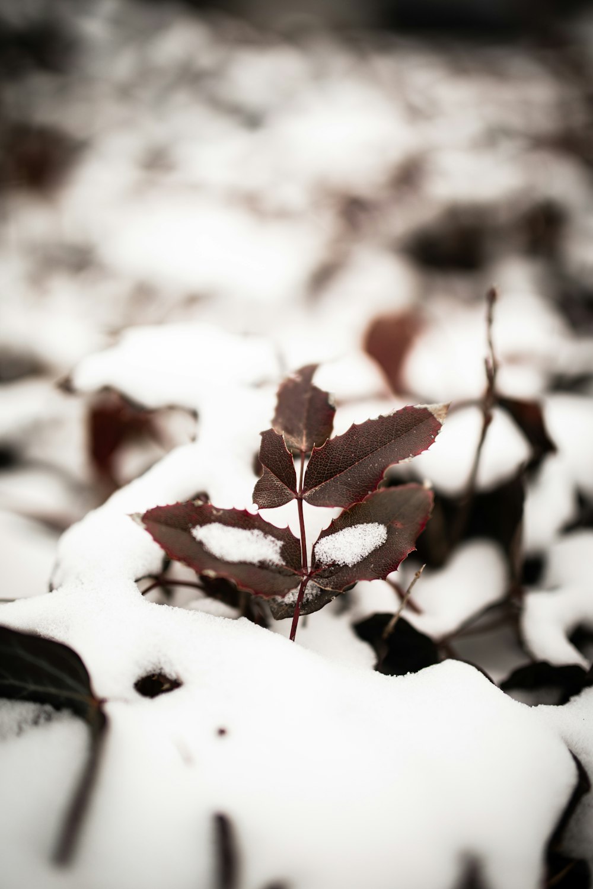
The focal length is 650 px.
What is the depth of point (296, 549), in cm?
25.2
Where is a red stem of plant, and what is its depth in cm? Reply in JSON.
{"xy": [301, 556], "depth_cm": 25.2}
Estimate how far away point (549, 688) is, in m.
0.284
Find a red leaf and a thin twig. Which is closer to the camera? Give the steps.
Red leaf: pixel (229, 546), depth ≈ 24.5 cm
Thin twig: pixel (485, 421), depth ≈ 30.3 cm
Compare the depths: 24.5 < 30.3
Closer to the camera: red leaf
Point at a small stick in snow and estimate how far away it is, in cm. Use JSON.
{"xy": [402, 604], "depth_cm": 26.0}
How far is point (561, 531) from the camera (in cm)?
36.7
